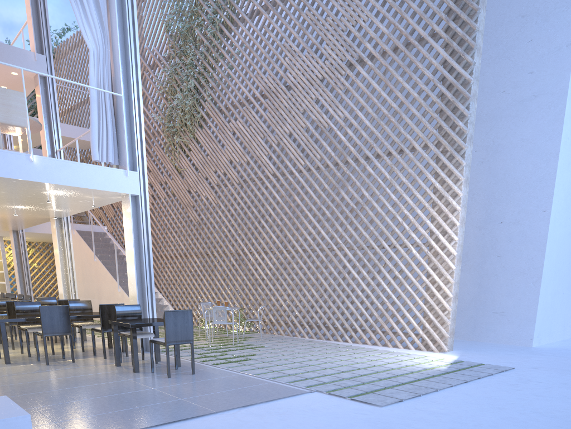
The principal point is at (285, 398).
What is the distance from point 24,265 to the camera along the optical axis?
6357 mm

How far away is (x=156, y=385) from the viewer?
2666mm

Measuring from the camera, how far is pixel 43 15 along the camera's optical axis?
4.45 m

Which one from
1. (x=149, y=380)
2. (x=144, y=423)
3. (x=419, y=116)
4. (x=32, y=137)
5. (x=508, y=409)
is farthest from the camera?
(x=32, y=137)

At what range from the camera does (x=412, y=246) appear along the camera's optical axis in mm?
3969

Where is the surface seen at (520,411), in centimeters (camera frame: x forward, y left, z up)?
(219, -112, -6)

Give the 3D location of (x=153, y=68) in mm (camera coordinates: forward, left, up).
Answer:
(5971, 1716, 4299)

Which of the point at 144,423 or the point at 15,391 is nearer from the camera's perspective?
the point at 144,423

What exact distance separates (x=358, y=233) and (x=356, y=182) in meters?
1.45

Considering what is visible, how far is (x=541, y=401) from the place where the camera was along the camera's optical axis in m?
2.38

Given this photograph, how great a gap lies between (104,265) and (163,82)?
245 cm

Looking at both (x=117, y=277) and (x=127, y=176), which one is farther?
(x=117, y=277)

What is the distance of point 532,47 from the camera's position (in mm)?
3956

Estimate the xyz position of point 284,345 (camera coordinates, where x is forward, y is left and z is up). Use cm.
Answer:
(431, 1, 50)

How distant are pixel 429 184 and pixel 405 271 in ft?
4.85

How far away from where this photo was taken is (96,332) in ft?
17.3

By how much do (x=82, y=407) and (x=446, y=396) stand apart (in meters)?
1.87

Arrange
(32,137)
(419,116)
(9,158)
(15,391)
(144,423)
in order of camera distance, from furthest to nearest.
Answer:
(32,137) → (419,116) → (9,158) → (15,391) → (144,423)

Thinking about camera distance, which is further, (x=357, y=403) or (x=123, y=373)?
(x=123, y=373)

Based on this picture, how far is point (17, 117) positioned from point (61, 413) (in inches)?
90.8

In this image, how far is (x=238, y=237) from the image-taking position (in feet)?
17.5

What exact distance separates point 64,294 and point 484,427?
15.6ft

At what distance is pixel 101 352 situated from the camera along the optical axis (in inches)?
151
